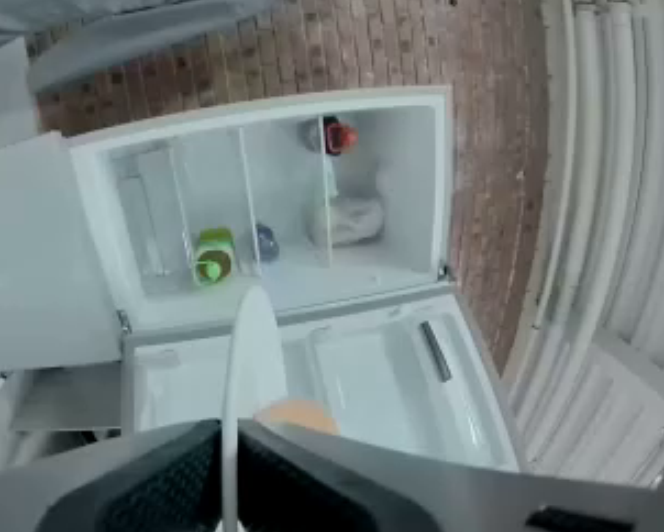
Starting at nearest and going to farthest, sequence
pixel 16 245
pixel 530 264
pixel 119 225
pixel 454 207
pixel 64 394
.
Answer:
1. pixel 16 245
2. pixel 119 225
3. pixel 64 394
4. pixel 454 207
5. pixel 530 264

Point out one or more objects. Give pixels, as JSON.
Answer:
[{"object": "egg", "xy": [293, 416]}, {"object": "plate", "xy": [251, 403]}]

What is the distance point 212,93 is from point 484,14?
117.3cm

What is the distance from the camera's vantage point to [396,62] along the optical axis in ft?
3.817

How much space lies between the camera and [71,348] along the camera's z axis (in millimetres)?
564

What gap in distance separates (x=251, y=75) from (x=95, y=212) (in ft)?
2.474

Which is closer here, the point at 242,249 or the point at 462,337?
the point at 462,337

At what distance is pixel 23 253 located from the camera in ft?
1.501

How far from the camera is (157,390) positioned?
0.561 m

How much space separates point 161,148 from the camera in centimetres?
64.2

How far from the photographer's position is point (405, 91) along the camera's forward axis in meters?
0.667

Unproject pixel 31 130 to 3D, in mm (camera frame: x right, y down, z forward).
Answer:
(-967, -469, 758)

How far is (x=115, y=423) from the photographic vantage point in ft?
2.919

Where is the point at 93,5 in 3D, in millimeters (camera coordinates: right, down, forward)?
(-441, -542, 444)

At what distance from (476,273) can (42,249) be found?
1.708 metres

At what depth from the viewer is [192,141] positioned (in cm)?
91.8

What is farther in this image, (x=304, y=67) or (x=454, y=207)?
(x=454, y=207)

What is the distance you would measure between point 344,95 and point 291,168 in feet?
1.514
